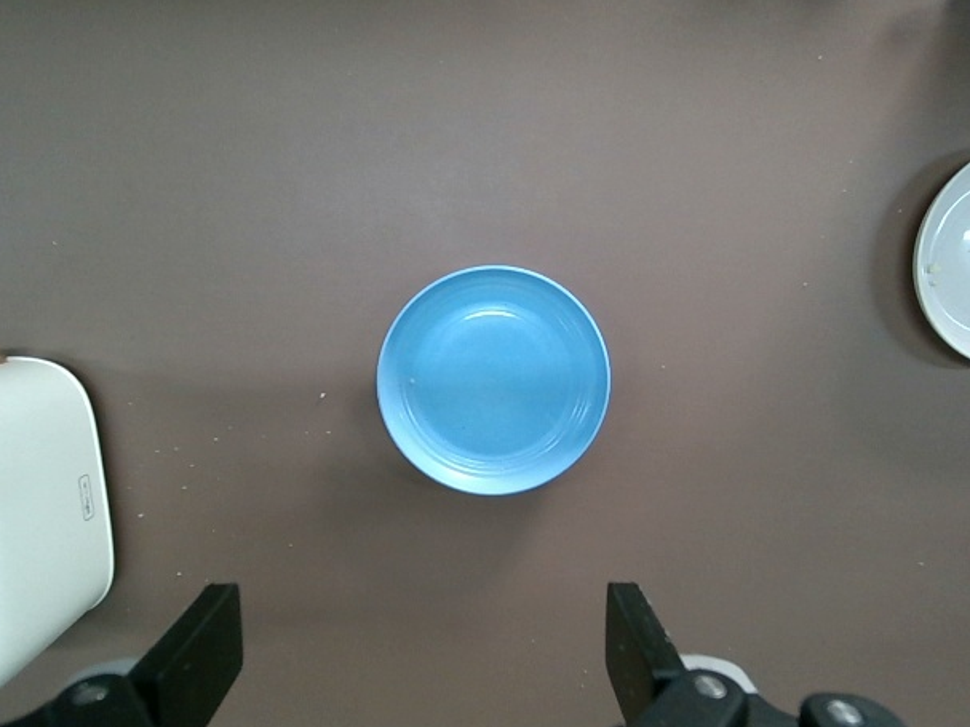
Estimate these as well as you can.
Q: Describe the white toaster's position with the gripper's fingertips as the reference point: three values x, y, z in metres, camera axes x right, y down, z forward.
A: (-0.301, 0.041, 0.274)
